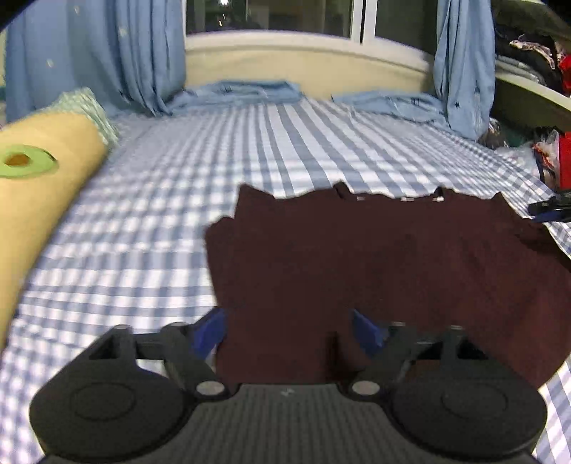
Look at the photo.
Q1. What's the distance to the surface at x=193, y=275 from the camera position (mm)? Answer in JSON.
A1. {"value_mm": 229}

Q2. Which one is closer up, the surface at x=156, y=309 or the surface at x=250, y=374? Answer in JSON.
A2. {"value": "surface at x=250, y=374"}

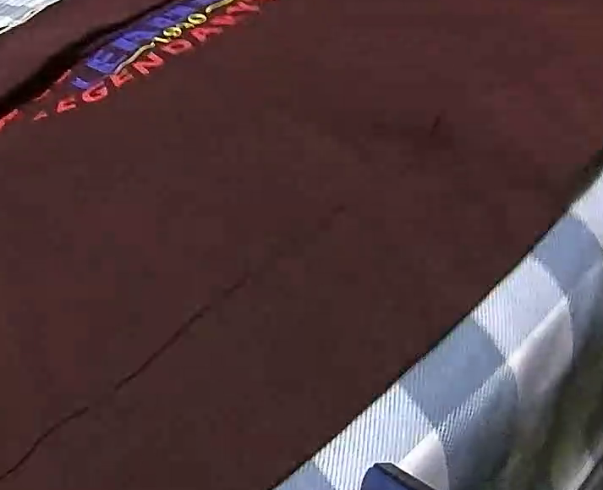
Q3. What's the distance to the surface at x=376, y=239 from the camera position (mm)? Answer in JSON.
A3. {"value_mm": 199}

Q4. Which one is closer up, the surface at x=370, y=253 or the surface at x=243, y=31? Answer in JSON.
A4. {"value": "surface at x=370, y=253"}

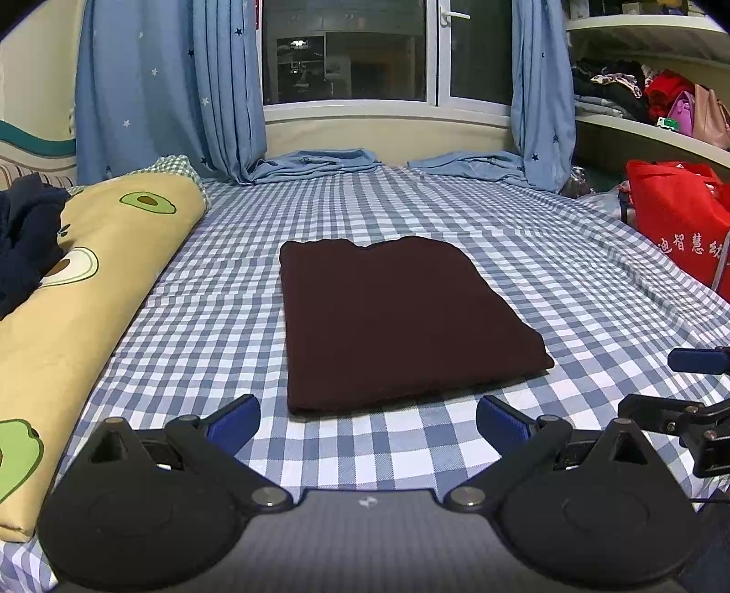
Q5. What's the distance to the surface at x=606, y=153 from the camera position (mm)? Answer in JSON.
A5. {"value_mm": 1222}

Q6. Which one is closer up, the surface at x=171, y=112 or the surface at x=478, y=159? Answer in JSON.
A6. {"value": "surface at x=171, y=112"}

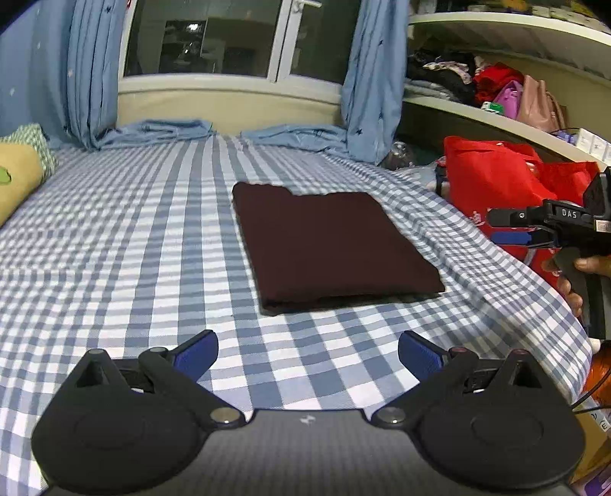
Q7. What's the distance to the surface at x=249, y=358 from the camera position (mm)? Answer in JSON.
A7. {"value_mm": 269}

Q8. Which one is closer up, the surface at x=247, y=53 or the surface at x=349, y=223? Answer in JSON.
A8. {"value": "surface at x=349, y=223"}

